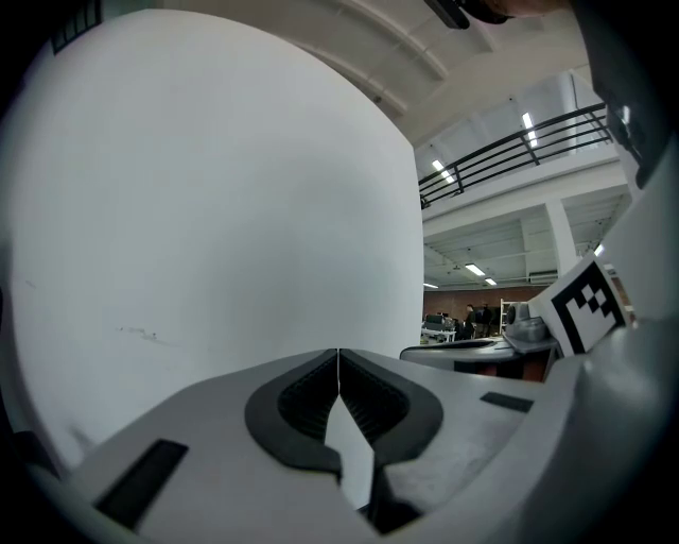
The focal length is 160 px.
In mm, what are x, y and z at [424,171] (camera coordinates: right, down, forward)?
(3077, -3452, 4682)

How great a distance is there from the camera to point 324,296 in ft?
1.22

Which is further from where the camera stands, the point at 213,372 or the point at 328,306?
the point at 328,306

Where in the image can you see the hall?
[467,325]

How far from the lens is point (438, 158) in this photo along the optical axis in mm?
4299

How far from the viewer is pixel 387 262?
518 mm

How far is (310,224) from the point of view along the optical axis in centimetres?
38.1

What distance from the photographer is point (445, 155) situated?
13.444 ft

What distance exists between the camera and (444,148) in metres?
4.03

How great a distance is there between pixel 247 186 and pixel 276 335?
334 millimetres

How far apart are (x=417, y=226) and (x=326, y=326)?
58.5 centimetres

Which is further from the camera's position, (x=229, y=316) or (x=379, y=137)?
(x=379, y=137)

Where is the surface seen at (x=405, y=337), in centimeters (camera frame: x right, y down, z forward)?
(24.9, 24.5, 52.9)

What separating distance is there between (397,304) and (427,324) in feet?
17.62

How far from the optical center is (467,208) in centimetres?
188.3

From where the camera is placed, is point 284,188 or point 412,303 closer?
point 284,188

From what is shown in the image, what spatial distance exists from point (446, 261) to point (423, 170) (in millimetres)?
3398

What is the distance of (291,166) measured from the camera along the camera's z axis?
375 mm
